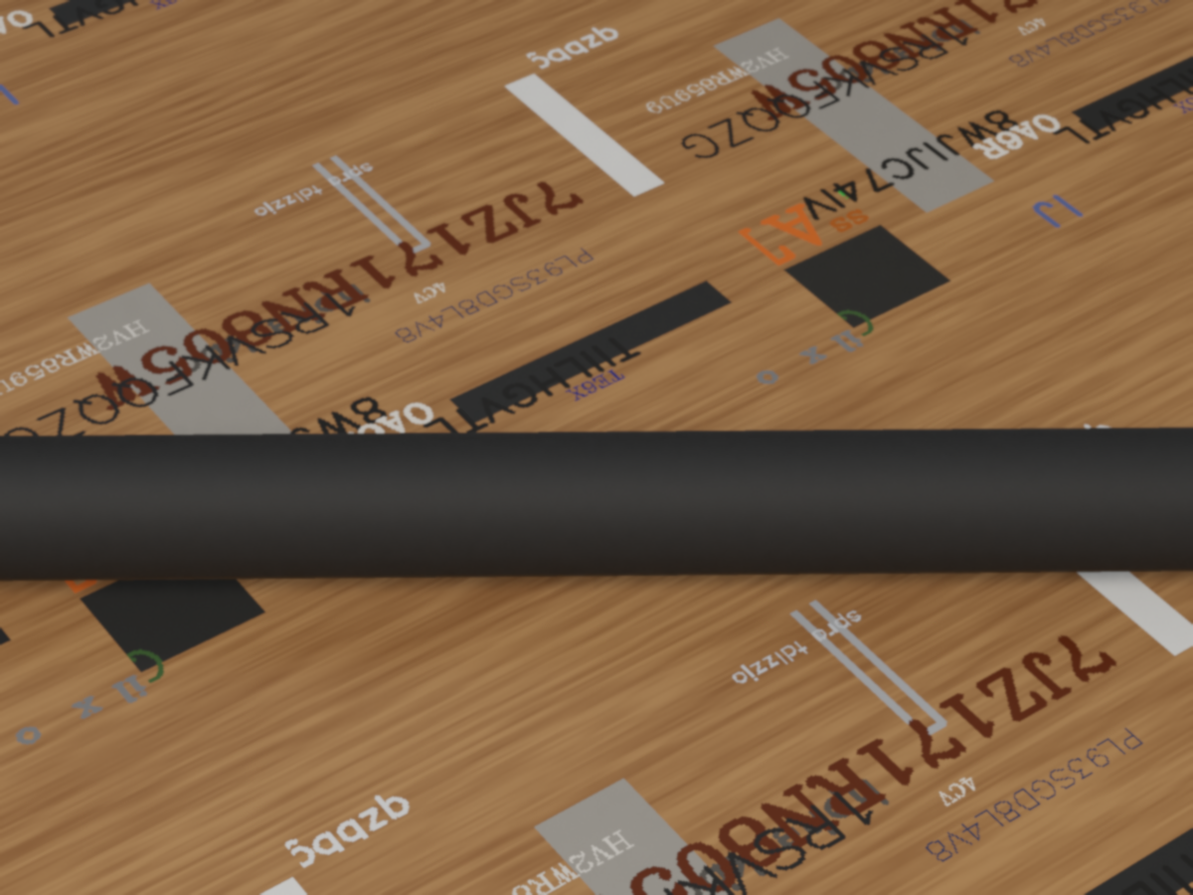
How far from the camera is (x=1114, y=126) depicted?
630 mm

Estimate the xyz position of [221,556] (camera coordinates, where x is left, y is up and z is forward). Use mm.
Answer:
(63, -18, 515)

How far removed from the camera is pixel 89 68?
2.105ft

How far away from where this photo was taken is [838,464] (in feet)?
1.70

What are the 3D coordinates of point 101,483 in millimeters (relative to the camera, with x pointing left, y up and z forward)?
(83, -6, 513)

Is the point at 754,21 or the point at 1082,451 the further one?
the point at 754,21

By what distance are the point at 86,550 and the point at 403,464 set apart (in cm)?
5.5

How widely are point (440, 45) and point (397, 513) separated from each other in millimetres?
166

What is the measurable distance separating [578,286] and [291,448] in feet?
0.30

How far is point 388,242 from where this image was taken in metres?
0.60

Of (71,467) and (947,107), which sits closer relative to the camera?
(71,467)

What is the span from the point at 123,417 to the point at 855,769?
0.15 m

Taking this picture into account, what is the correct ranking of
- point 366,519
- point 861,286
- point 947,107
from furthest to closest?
point 947,107 → point 861,286 → point 366,519

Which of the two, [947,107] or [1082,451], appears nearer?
[1082,451]

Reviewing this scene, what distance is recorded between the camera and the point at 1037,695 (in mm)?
512

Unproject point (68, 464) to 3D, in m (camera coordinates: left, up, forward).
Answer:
(0.089, -0.003, 0.514)

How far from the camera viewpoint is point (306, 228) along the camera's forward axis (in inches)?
23.72

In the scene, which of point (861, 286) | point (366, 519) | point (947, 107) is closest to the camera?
point (366, 519)

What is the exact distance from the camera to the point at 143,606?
1.724ft

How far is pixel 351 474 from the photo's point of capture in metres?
0.51

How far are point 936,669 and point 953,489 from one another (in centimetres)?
3.1

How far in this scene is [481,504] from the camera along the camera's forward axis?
514 millimetres
